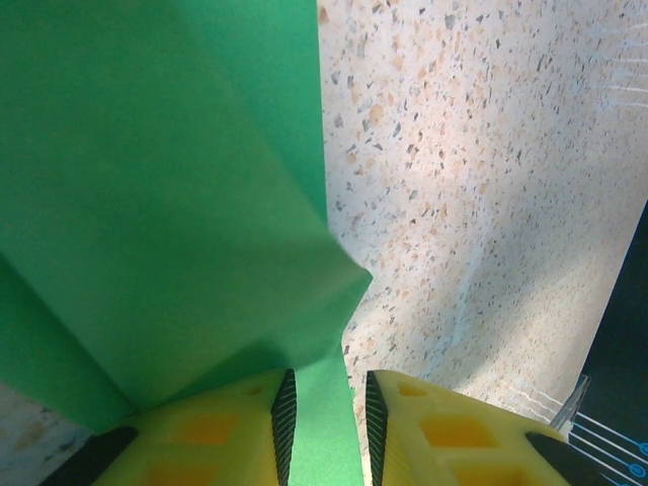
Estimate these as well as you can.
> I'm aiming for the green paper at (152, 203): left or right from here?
left
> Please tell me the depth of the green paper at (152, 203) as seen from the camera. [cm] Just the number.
5.8
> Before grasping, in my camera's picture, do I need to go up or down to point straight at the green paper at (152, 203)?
up
